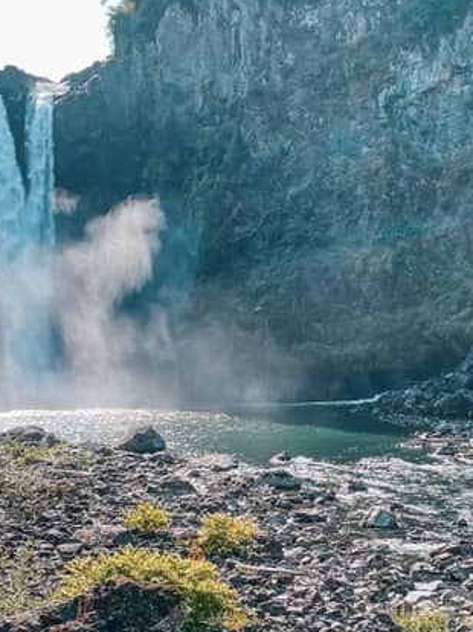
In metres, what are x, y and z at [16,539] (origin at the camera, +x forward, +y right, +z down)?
(14.70, -3.58, 3.63)

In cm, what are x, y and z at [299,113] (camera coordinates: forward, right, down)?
(6272, 418, -1298)

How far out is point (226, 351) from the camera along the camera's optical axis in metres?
57.9

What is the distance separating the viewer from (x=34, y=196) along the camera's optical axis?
203 feet

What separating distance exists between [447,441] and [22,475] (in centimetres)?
1478

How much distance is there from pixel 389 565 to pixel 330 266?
42.6 meters

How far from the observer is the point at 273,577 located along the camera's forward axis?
1322cm

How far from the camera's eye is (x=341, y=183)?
194 ft

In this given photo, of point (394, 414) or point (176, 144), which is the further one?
point (176, 144)

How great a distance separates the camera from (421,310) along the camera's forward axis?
4878cm

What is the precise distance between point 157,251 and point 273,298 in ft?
37.9

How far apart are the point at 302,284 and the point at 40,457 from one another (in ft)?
112

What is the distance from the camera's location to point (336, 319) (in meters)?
53.4

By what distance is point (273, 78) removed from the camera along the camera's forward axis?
64432 mm

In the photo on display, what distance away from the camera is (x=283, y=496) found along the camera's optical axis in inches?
792

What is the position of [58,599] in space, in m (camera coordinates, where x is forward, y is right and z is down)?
(10.79, -2.14, 3.40)

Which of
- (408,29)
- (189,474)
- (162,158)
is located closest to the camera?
(189,474)

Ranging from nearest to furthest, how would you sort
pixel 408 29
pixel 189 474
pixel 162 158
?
pixel 189 474 → pixel 408 29 → pixel 162 158

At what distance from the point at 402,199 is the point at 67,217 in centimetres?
2266

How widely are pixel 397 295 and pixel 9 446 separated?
1180 inches

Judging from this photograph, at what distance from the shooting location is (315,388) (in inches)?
1952

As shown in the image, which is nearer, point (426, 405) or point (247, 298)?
point (426, 405)
